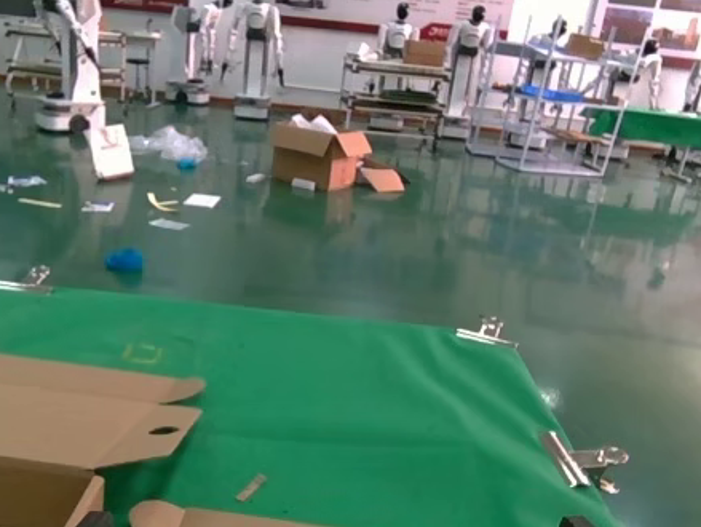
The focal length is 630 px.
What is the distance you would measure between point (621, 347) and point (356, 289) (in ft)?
3.77

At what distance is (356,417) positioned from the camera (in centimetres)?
59.9

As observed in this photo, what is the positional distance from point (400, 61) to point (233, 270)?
12.367ft

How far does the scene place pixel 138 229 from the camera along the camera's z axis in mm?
3249

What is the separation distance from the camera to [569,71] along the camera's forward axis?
5691mm

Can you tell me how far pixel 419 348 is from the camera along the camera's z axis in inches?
29.49

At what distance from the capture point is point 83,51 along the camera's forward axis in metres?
4.87

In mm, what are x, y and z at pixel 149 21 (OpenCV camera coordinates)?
(-2018, -2428, 6103)

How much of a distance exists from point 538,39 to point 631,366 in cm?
404.7

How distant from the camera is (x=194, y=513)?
1.483 feet

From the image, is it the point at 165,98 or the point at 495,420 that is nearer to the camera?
the point at 495,420

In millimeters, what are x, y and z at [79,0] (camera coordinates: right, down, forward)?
(-2152, -2086, 4771)

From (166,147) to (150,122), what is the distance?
3.193ft

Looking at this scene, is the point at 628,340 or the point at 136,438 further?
the point at 628,340

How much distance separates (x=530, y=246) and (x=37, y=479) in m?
3.63

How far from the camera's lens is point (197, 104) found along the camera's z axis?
21.065ft

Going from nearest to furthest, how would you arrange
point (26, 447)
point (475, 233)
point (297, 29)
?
1. point (26, 447)
2. point (475, 233)
3. point (297, 29)

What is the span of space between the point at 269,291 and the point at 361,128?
379.6cm

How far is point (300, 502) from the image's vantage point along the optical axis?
48.2 centimetres

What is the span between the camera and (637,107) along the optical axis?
5.99 metres

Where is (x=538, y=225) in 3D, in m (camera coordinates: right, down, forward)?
(1.215, -0.244, 4.178)

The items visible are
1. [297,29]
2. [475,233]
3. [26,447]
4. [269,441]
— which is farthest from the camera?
[297,29]

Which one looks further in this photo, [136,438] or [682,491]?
[682,491]
